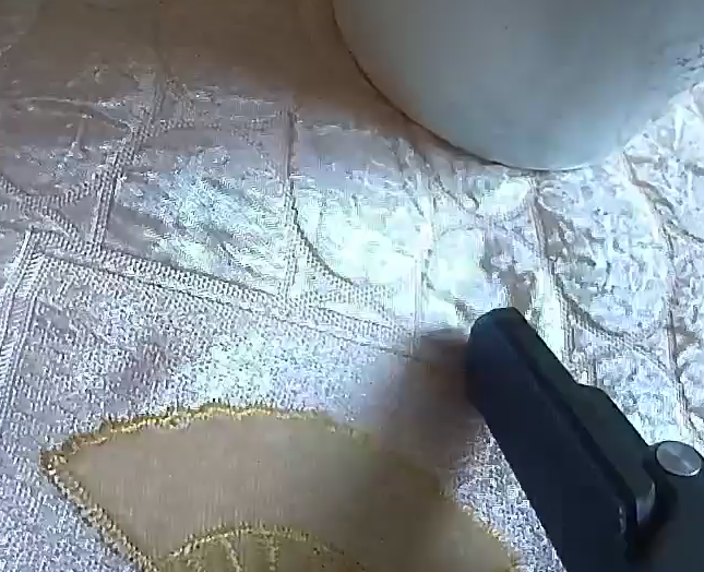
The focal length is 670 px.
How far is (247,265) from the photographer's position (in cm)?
9.9

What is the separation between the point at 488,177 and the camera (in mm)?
117

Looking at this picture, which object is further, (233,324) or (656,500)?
(233,324)

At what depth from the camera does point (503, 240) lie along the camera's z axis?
0.371 feet

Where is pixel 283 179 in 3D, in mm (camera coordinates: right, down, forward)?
(-11, -17, 106)

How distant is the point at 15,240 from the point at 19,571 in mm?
49

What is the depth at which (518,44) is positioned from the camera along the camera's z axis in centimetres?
8.7

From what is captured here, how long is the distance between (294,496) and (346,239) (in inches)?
1.57

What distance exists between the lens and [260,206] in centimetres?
10.3

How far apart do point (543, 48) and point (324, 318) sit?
49mm

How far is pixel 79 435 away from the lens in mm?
84

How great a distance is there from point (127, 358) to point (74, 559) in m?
0.03

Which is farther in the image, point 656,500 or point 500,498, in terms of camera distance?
point 500,498

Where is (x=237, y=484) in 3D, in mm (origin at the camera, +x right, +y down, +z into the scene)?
(-14, 27, 87)

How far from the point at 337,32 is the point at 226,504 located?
0.09 m

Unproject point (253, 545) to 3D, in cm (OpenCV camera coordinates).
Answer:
(-1.1, 3.5, 8.4)

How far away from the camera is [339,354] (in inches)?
3.85

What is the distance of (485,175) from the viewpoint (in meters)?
0.12

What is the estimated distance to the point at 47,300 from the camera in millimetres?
90
